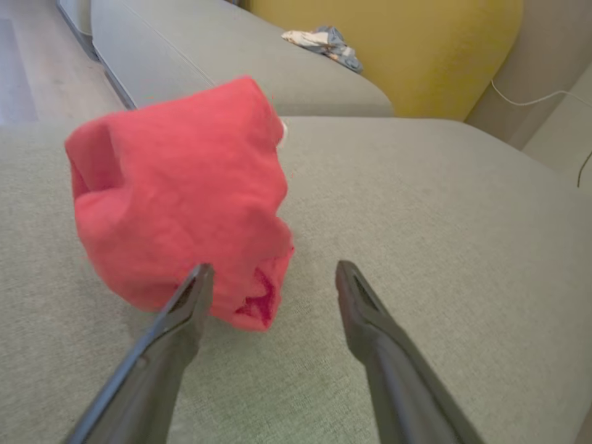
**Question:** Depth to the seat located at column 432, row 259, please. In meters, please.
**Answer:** 0.287 meters

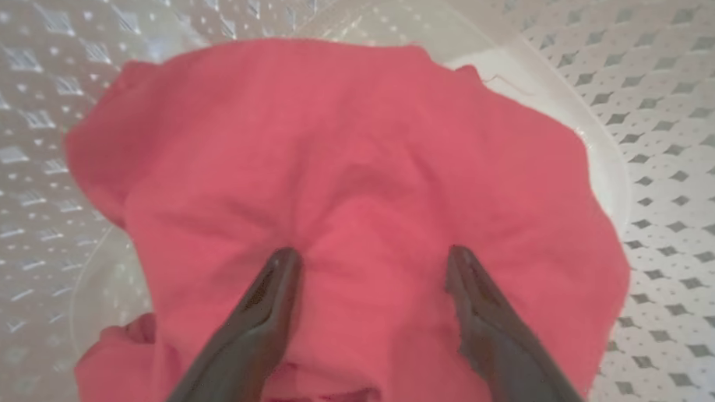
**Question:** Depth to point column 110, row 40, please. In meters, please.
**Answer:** 0.096 meters

